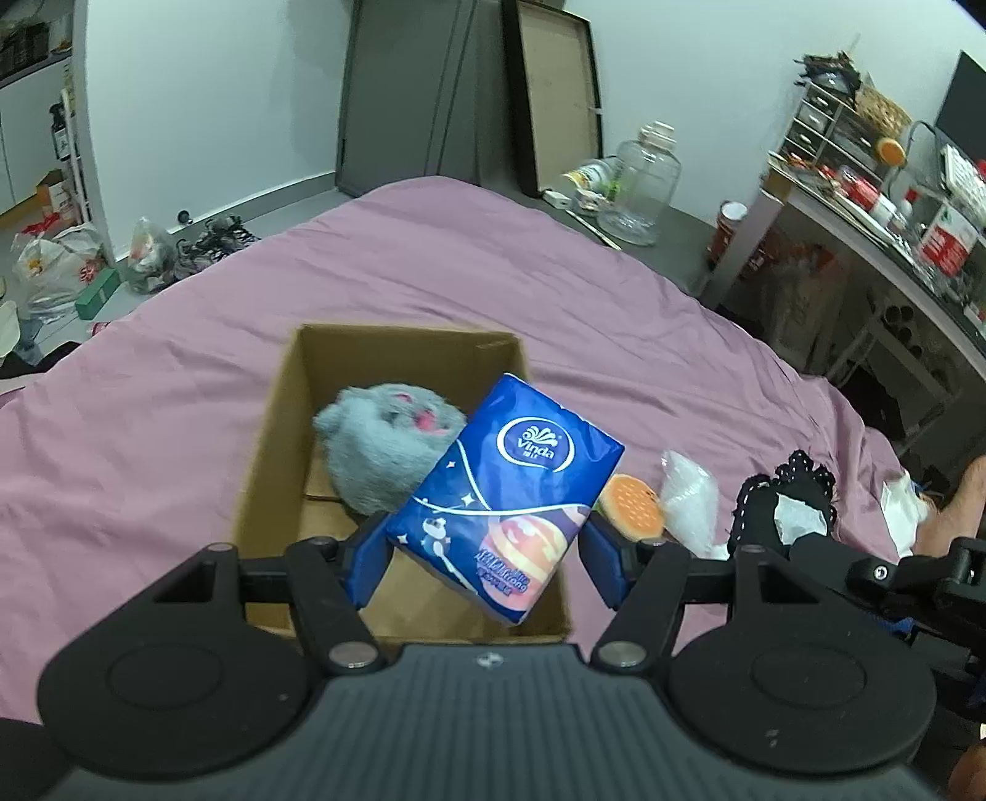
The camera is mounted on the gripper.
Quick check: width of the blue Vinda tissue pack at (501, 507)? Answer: 4.7cm
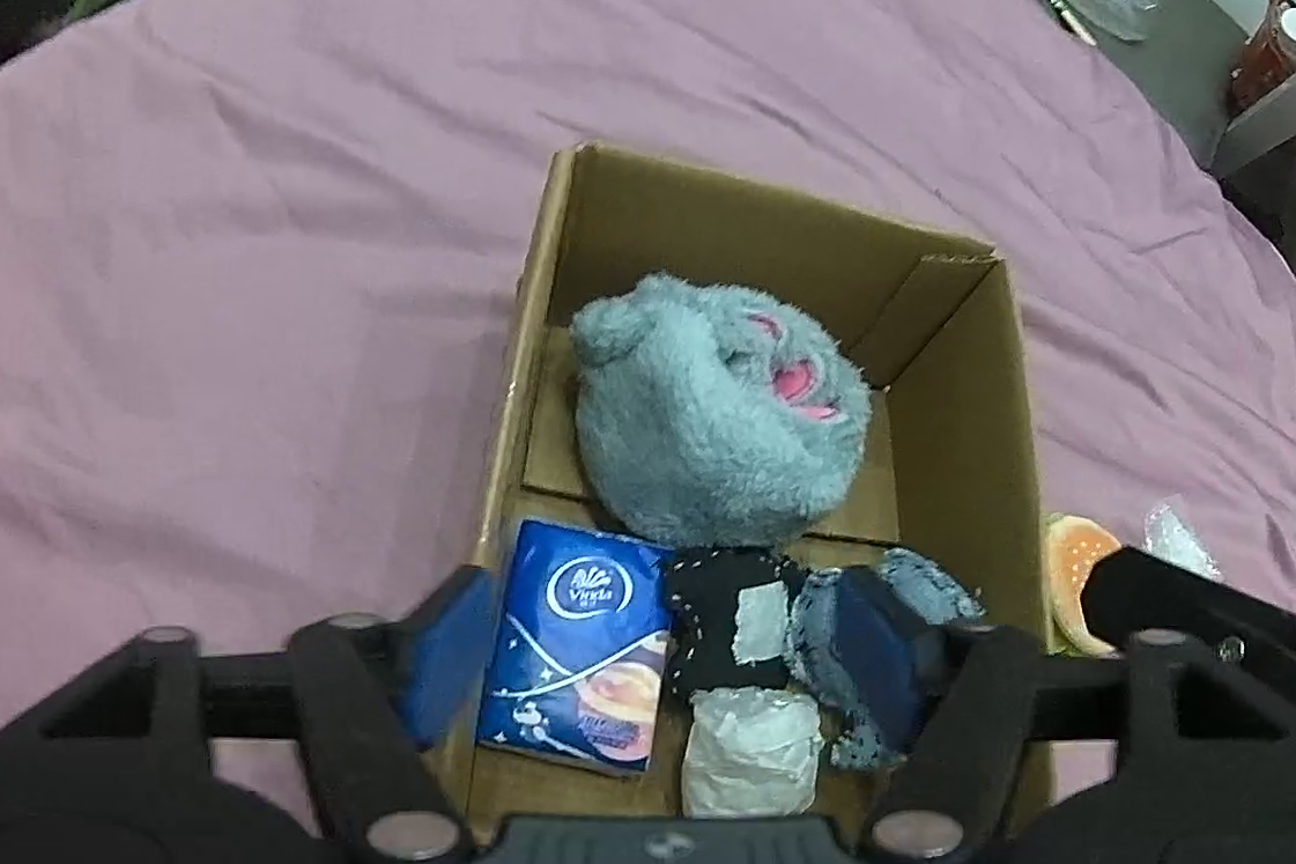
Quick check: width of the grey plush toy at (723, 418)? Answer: 9.4cm
